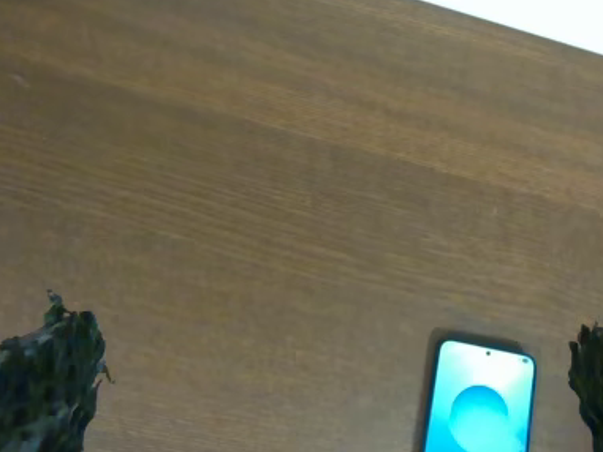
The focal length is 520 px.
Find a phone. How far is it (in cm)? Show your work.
Position in the image: (478, 408)
Opposite edges: (427, 392), (533, 403)
Apparent size = √((533 − 427)² + (403 − 392)²) = 107 px
True size ≈ 7.8 cm
Distance from the camera = focal length × true size / apparent size = 520 × 7.8 / 107 = 37.9 cm
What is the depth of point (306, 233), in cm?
38.8
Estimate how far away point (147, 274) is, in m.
0.364
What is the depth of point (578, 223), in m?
0.425
